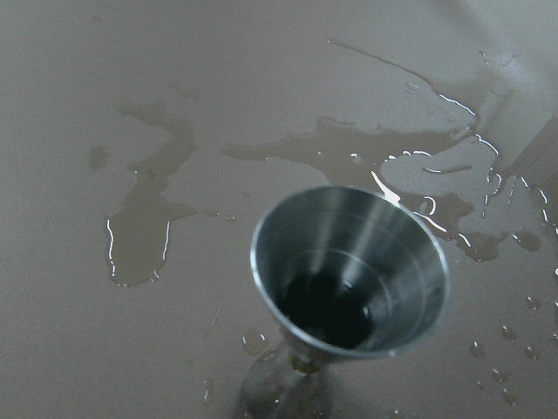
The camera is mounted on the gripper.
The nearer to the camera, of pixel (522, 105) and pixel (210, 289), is pixel (210, 289).
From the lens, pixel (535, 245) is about 26.0 cm away.
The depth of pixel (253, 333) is 20.2 cm.
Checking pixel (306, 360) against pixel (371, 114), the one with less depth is pixel (306, 360).
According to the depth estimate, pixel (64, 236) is 22.3 cm from the camera.
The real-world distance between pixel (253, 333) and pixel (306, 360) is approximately 8.0 cm.
